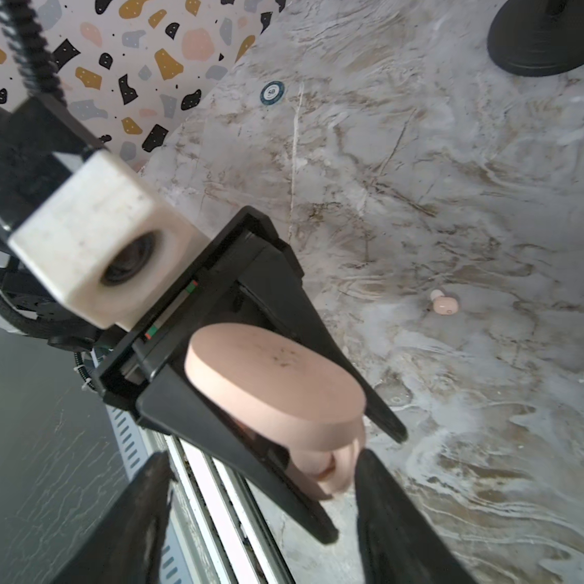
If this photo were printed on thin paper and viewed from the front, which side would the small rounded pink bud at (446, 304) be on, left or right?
Right.
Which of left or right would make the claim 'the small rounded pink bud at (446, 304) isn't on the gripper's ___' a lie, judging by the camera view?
Right.
